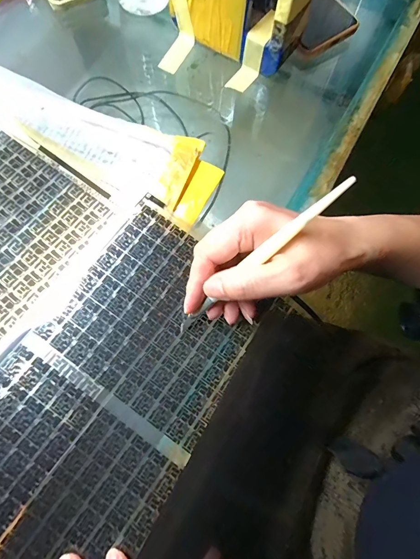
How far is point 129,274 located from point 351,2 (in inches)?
18.72

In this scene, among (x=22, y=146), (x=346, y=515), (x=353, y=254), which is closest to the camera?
(x=353, y=254)

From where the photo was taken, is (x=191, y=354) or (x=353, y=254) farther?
(x=191, y=354)

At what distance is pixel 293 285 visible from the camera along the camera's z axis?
0.18m

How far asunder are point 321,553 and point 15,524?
0.957ft

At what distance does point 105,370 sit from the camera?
226mm

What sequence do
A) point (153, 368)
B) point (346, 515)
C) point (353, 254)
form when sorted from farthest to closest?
1. point (346, 515)
2. point (153, 368)
3. point (353, 254)

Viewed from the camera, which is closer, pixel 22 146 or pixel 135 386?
pixel 135 386

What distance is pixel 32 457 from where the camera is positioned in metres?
0.21

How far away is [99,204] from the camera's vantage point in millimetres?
262

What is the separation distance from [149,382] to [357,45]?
0.54 metres

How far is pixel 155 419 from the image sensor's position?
21.9 cm

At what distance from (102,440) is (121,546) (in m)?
0.06

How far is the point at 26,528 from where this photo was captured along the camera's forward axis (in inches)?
7.87

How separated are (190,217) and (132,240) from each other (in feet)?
0.17

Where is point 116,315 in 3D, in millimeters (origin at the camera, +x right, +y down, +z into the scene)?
(-70, 27, 237)

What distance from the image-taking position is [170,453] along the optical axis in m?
0.21

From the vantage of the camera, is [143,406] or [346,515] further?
[346,515]

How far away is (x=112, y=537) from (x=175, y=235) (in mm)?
211

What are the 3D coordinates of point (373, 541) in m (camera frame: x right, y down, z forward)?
(0.152, 0.244, 0.293)

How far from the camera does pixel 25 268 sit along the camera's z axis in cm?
24.6

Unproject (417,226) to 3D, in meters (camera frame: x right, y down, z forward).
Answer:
(0.154, -0.039, 0.232)

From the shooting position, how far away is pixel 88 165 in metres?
0.28
